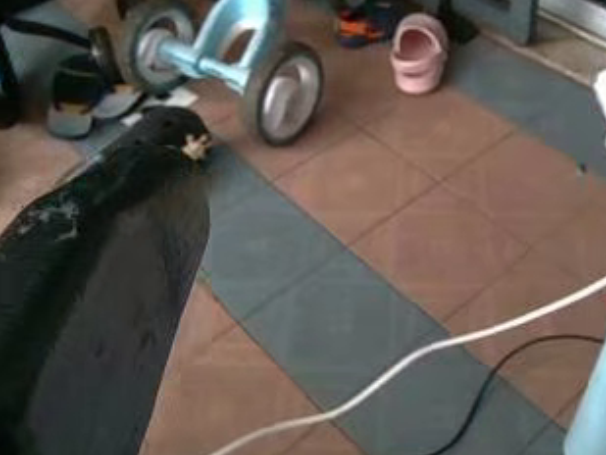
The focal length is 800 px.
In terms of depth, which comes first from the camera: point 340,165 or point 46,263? point 46,263
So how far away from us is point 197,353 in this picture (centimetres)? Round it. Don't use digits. one hundred seven centimetres
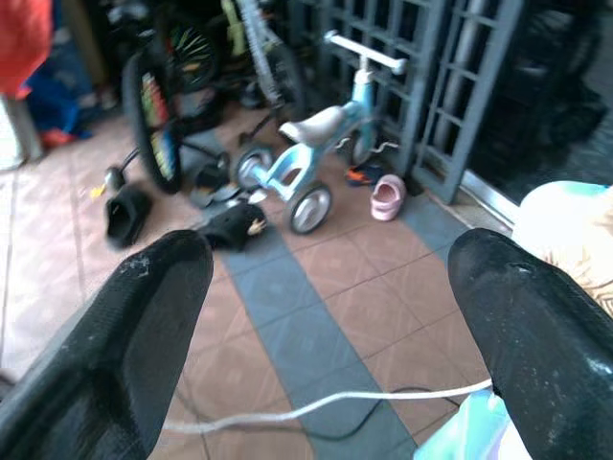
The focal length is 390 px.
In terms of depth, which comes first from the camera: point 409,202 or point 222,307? point 222,307
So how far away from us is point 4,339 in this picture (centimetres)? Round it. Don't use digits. ninety-four centimetres
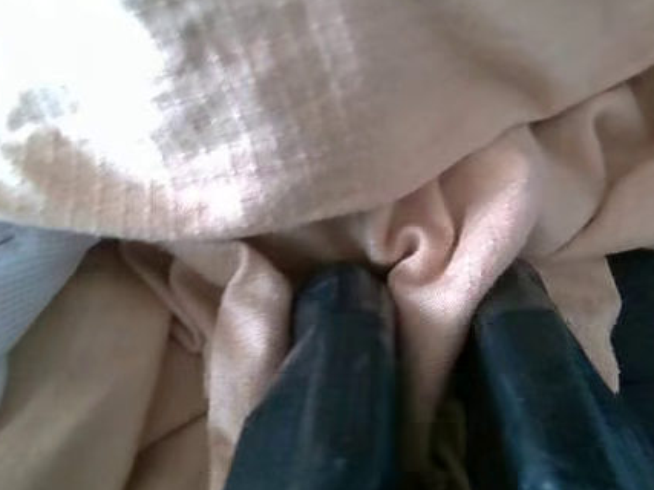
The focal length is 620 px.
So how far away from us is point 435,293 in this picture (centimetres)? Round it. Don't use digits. seven centimetres
